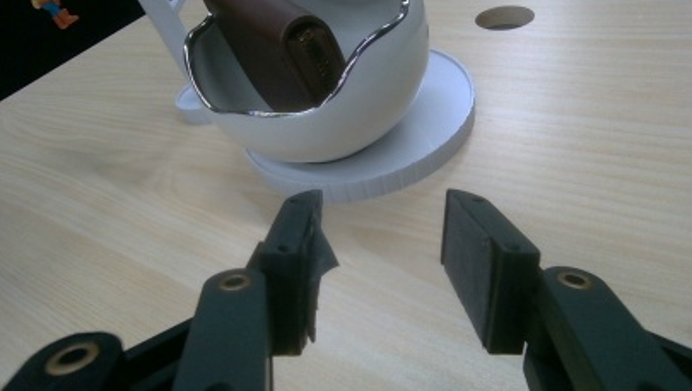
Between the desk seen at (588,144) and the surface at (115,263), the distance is 0.296 m.
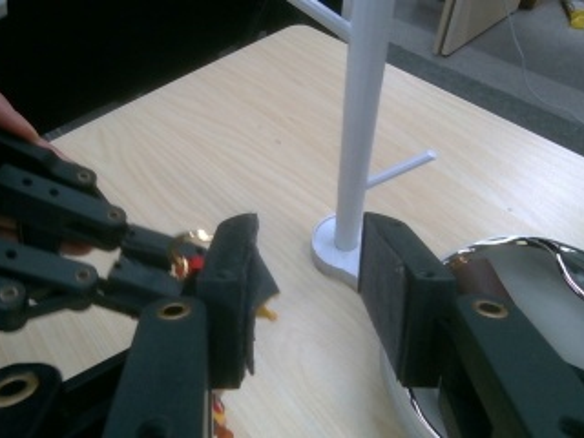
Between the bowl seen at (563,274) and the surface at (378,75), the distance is 0.136 m.
